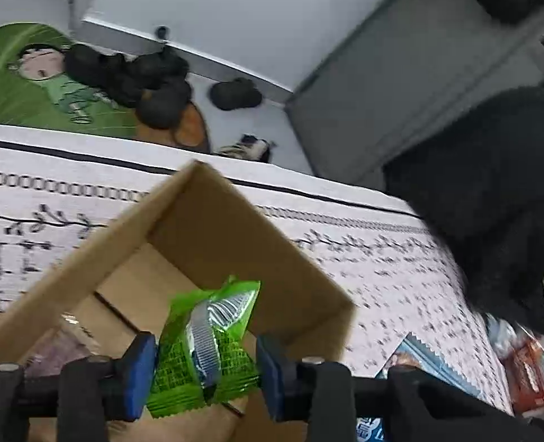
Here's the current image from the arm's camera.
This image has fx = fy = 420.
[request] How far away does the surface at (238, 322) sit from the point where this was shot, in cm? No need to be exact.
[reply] ~15 centimeters.
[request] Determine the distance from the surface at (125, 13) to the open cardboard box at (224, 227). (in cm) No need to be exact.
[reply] ~113 centimeters.
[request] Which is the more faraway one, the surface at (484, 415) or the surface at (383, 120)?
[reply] The surface at (383, 120).
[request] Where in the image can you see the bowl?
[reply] Bowl not visible.
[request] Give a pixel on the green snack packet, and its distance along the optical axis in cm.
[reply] (207, 351), 13 centimeters
